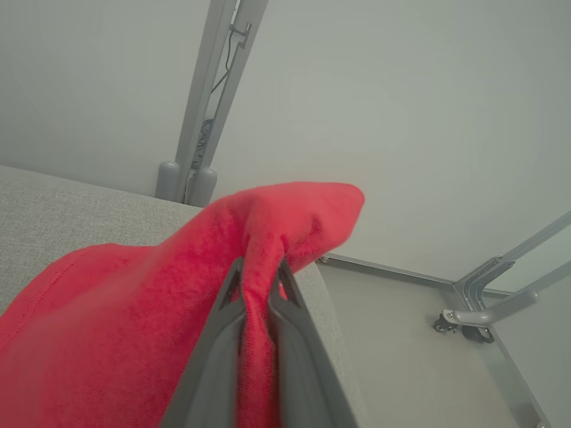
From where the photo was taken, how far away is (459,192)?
0.642 m

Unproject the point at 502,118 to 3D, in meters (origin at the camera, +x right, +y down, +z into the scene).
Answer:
(0.367, -0.161, 0.540)

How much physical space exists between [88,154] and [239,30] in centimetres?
33.9

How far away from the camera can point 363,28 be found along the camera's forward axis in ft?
1.486

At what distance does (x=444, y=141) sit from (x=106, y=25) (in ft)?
1.888

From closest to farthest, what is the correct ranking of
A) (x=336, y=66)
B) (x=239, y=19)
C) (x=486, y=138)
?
(x=239, y=19)
(x=336, y=66)
(x=486, y=138)

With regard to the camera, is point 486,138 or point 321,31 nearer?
point 321,31

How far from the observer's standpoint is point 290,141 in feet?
1.791

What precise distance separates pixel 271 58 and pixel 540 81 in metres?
0.421

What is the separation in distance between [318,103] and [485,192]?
399 mm

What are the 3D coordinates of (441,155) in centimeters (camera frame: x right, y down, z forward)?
(29.0, -10.8, 58.9)

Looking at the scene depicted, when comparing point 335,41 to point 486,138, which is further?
point 486,138

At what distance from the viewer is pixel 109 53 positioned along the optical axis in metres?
0.415

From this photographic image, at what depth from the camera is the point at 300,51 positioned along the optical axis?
1.503 feet

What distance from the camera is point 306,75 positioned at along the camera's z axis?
0.480 meters

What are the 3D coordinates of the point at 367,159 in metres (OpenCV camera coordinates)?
(0.154, -0.102, 0.589)

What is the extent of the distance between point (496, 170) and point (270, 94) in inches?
17.96

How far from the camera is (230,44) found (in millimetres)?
439

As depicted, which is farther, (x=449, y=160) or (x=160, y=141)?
(x=449, y=160)

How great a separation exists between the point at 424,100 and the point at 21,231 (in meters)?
0.580

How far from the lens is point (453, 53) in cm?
48.0

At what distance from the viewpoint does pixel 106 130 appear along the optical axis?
0.485m

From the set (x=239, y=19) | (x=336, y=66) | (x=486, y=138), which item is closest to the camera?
(x=239, y=19)
